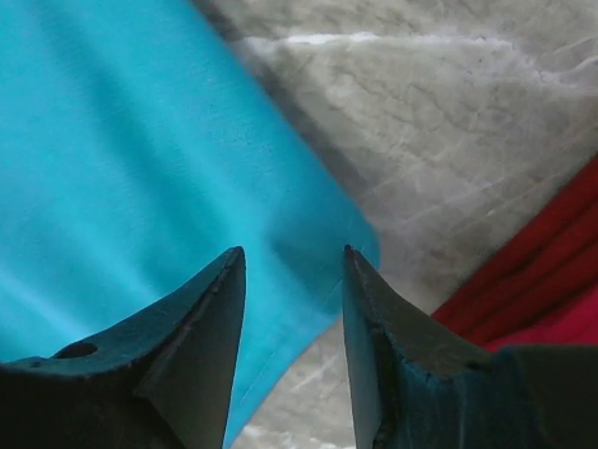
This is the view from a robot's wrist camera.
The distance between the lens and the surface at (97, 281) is 8 in.
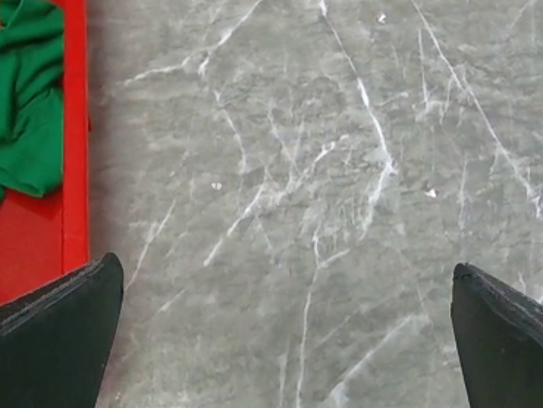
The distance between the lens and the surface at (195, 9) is 21 in.
